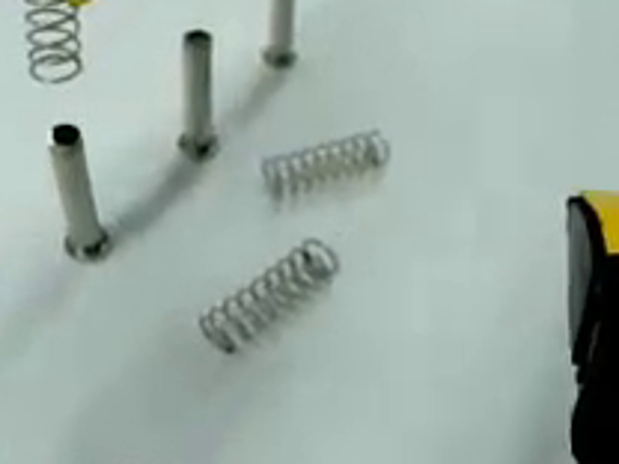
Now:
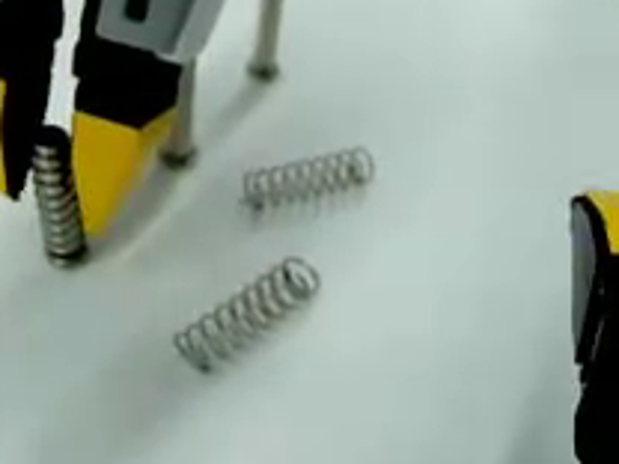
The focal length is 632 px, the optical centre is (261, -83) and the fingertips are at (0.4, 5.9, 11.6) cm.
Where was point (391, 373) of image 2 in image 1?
[407, 352]
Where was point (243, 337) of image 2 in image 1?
[265, 318]
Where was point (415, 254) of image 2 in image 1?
[430, 235]
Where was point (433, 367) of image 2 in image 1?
[447, 346]
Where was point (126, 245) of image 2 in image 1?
[146, 235]
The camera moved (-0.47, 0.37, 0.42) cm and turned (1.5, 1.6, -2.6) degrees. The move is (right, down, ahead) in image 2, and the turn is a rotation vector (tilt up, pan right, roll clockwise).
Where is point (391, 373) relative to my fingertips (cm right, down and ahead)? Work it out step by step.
Same point in image 1: (407, 352)
Lens distortion: too large to triangulate
Depth ≈ 16.3 cm
Right of the camera ≈ 4.2 cm
Down from the camera ≈ 14.8 cm
Offset = (right, down, depth) - fingertips = (4.2, 14.8, 16.3) - (0.4, 5.9, 11.6) = (3.8, 8.9, 4.7) cm
Would closing now pinch that exact spot? no
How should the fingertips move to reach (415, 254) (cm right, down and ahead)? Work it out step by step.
Same point in image 1: (430, 235)
Lens distortion: large, but it has little effect on this depth
Corrected for the turn = (430, 235) rotated by (-1.5, -1.6, 2.6) degrees = (398, 261)
Parallax in x = 398 - 415 = -17 px
Pixels from centre = 398 - 261 = 137 px
Depth = (focal length · move right - pixels from centre · move ahead) / parallax = (632 · (-0.47) - 137 · 0.42) / (-17) = (-297.04 - 57.54) / (-17) = -354.58 / (-17) = 20.9 cm
Right of the camera ≈ 5.8 cm
Down from the camera ≈ 12.7 cm
Offset = (right, down, depth) - fingertips = (5.8, 12.7, 20.9) - (0.4, 5.9, 11.6) = (5.4, 6.8, 9.3) cm
Would closing now pinch that exact spot? no
